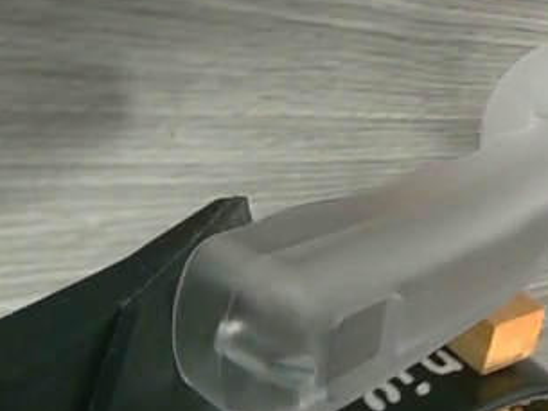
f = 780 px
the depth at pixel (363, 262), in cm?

11.6

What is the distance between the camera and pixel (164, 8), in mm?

157

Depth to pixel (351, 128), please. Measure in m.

0.197

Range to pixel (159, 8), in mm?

156

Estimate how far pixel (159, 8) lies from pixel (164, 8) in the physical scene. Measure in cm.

0.1

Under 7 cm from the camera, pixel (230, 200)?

nope

